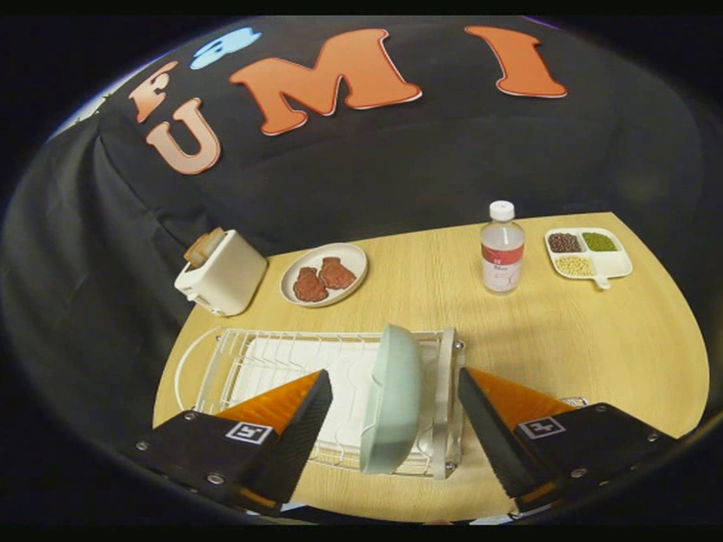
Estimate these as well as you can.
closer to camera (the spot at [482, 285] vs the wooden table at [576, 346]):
The wooden table at [576, 346]
